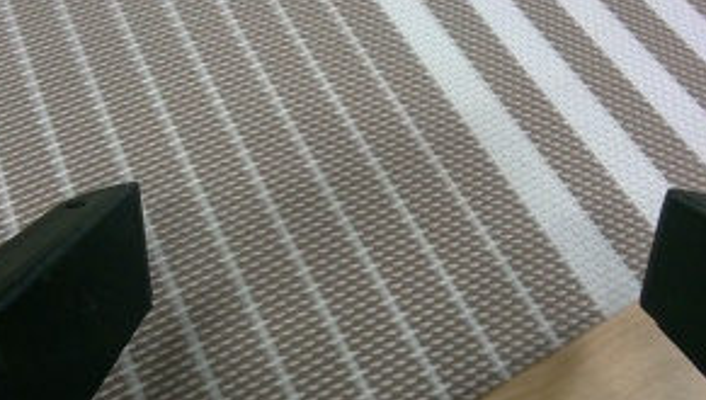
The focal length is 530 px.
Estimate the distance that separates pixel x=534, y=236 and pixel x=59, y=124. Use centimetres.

about 11.2 centimetres

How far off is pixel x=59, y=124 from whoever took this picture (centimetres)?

about 12.3 centimetres

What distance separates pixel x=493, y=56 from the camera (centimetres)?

about 13.6 centimetres

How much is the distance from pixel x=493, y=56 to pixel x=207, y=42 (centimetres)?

about 7.4 centimetres

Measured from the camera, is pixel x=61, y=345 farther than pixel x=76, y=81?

no

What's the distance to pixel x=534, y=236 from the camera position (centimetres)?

about 11.6 centimetres

